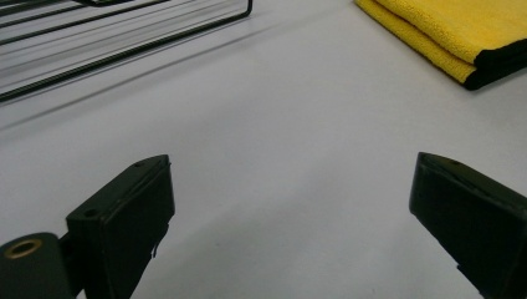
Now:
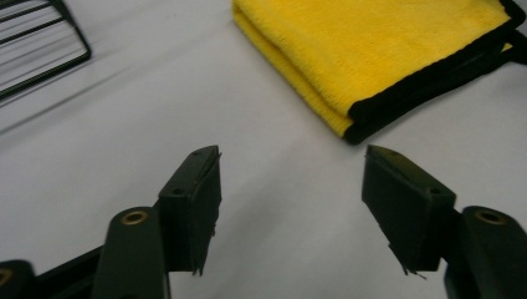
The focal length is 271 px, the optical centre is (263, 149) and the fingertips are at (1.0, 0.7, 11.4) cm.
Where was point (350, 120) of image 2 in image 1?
[473, 67]
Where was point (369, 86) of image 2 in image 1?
[497, 39]
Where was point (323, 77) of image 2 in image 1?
[451, 33]
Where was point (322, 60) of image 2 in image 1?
[450, 21]
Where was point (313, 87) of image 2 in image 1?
[438, 44]
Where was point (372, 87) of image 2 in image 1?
[499, 40]
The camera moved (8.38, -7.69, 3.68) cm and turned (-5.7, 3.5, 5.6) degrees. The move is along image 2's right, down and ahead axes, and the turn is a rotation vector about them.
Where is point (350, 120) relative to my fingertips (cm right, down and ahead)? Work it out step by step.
Same point in image 1: (473, 67)
Lens distortion: small
Without the rotation = (473, 67) rotated by (5.7, -3.5, -5.6) degrees = (445, 21)
Disparity in y = 21 - 120 = -99 px
Pixels from centre = 21 - 149 = -128 px
Depth = (focal length × move down - pixels from centre × move ahead) / disparity = (271 × (-7.69) - (-128) × 3.68) / (-99) = (-2083.99 - (-471.04)) / (-99) = -1612.95 / (-99) = 16.3 cm
Right of the camera = (x - centre x) × depth / focal length = (350 - 263) × 16.3 / 271 = 5.2 cm
Down from the camera = (y - centre y) × depth / focal length = (120 - 149) × 16.3 / 271 = -1.7 cm
Offset = (right, down, depth) - fingertips = (5.2, -1.7, 16.3) - (1.0, 0.7, 11.4) = (4.2, -2.4, 4.9) cm
Between the fingers? no
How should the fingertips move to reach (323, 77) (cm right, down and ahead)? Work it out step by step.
Same point in image 1: (451, 33)
Lens distortion: small
Without the rotation = (451, 33) rotated by (5.7, -3.5, -5.6) degrees = (423, -13)
Disparity in x = 423 - 323 = 100 px
Pixels from centre = 423 - 263 = 160 px
Depth = (focal length × move right - pixels from centre × move ahead) / disparity = (271 × 8.38 - 160 × 3.68) / 100 = (2270.98 - 588.8) / 100 = 1682.18 / 100 = 16.8 cm
Right of the camera = (x - centre x) × depth / focal length = (323 - 263) × 16.8 / 271 = 3.7 cm
Down from the camera = (y - centre y) × depth / focal length = (77 - 149) × 16.8 / 271 = -4.5 cm
Offset = (right, down, depth) - fingertips = (3.7, -4.5, 16.8) - (1.0, 0.7, 11.4) = (2.7, -5.2, 5.4) cm
Between the fingers? no
